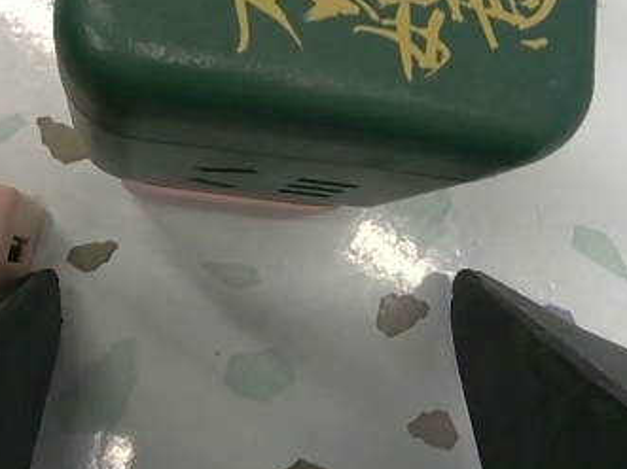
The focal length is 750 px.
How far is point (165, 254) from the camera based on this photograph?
6.05 inches

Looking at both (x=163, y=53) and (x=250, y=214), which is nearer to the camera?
(x=163, y=53)

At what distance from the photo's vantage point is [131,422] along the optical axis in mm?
150

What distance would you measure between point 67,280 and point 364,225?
6.3cm

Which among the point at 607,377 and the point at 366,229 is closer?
the point at 607,377

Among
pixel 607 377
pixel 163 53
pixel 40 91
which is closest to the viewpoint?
pixel 163 53

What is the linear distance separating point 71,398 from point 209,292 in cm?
3.5

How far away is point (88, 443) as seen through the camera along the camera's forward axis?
149mm

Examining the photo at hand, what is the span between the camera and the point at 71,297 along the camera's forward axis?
0.496 feet

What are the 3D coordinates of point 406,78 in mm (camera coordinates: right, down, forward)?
(9, -15, 72)

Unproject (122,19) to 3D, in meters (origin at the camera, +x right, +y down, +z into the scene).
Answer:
(-0.017, -0.020, 0.066)

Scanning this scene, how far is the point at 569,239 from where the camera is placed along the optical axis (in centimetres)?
16.2

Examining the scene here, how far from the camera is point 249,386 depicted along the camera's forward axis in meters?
0.153

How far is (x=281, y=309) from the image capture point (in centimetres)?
15.5

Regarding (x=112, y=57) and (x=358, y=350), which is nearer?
(x=112, y=57)

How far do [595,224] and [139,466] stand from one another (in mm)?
108

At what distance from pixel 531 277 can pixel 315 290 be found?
4.6 centimetres

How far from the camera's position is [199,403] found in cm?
15.2

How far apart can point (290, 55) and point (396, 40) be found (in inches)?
0.42

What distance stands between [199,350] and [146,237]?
0.026 meters

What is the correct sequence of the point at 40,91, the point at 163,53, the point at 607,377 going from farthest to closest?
the point at 40,91, the point at 607,377, the point at 163,53

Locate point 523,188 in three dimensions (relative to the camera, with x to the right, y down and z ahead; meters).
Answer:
(0.044, -0.010, 0.162)

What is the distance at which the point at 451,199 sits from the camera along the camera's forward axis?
0.160m
